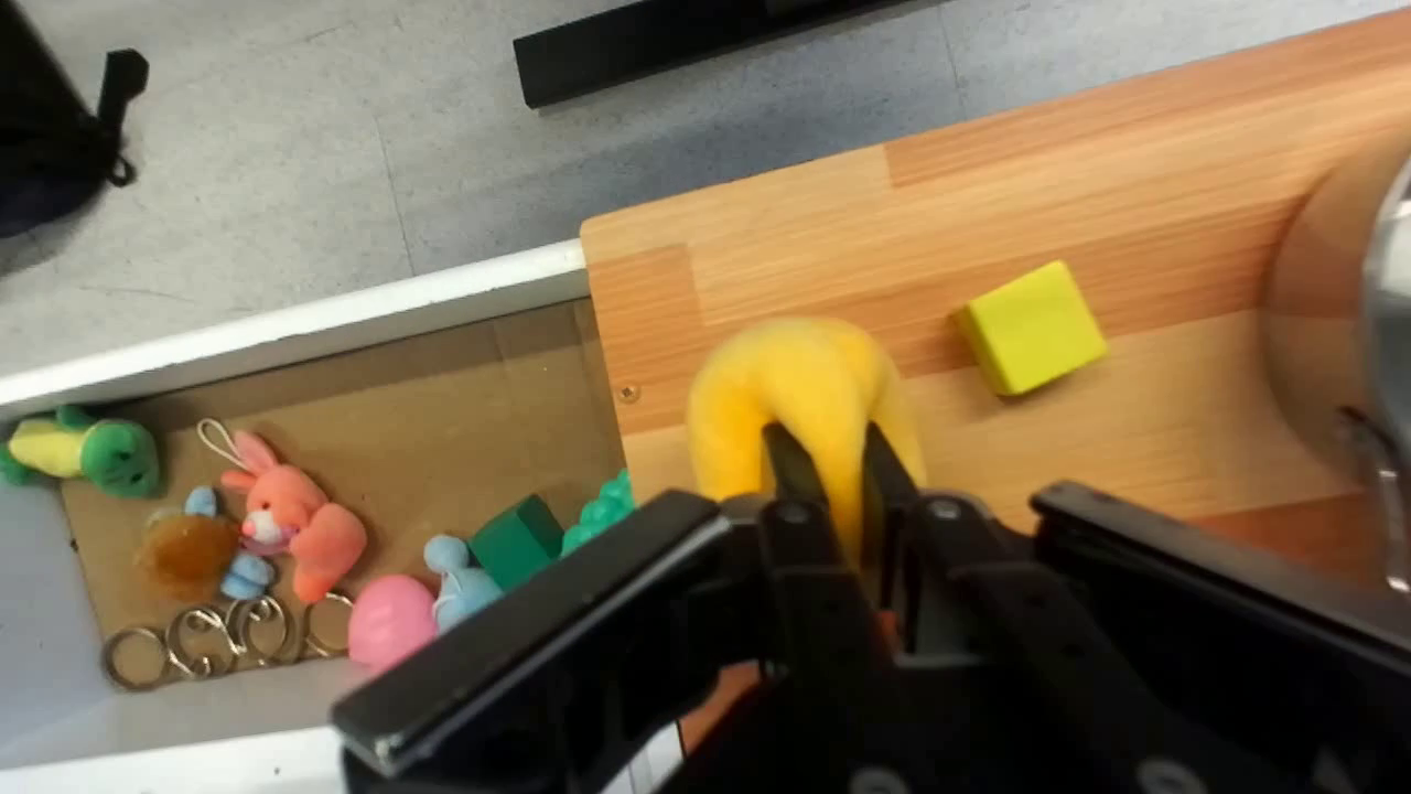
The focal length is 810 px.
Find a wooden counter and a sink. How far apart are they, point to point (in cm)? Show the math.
Wooden counter: at (1103, 201), depth ≈ 25.1 cm
Sink: at (421, 390), depth ≈ 38.8 cm
Difference across the image ≈ 26.6 cm
Depth difference = 38.8 - 25.1 = 13.7 cm
Total distance = √(difference across the image² + depth difference²) = √(26.6² + 13.7²) = 29.9 cm
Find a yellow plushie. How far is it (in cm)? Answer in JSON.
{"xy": [761, 390], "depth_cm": 17.2}
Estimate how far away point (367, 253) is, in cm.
90.5
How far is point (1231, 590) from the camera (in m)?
0.105
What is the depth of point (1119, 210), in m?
0.250
